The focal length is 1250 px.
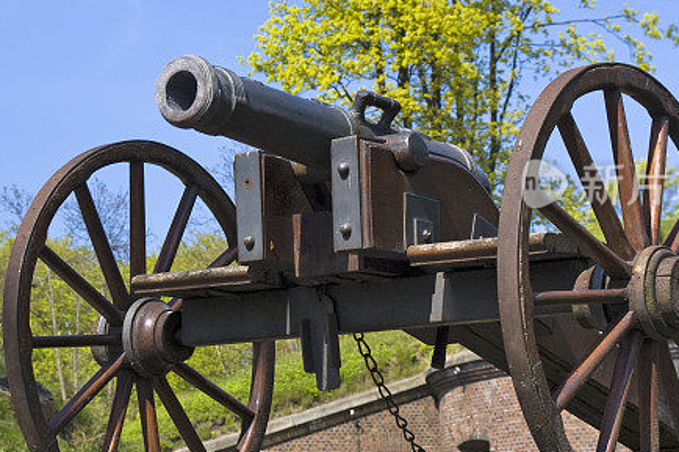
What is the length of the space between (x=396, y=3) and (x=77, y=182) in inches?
524

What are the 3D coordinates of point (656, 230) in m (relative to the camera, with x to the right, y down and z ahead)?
(1.71, 0.02, 6.93)

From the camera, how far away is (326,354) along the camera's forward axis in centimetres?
689

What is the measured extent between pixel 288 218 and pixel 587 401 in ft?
7.23

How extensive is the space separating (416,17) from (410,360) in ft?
18.8

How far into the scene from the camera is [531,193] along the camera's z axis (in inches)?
224

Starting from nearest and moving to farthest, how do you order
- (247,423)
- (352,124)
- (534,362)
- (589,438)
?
(534,362)
(352,124)
(247,423)
(589,438)

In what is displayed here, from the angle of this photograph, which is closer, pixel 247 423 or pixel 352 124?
pixel 352 124

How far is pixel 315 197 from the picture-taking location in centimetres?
662

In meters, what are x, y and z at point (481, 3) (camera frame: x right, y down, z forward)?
(2.37, -3.73, 21.16)

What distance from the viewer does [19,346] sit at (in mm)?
6910

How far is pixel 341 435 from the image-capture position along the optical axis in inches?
795

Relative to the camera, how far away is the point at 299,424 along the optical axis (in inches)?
788

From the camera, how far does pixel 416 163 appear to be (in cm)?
645

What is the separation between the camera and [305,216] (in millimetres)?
6520

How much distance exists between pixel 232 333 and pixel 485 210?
63.1 inches

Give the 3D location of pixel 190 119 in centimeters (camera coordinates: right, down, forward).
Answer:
(-70, -50, 582)

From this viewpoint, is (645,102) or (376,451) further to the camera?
(376,451)

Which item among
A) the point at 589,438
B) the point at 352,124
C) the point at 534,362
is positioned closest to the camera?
the point at 534,362

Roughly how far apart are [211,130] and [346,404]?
14471 mm

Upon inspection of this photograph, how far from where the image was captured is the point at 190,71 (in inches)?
231

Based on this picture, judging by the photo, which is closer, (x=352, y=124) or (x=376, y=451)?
(x=352, y=124)

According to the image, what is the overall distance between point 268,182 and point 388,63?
14.5m
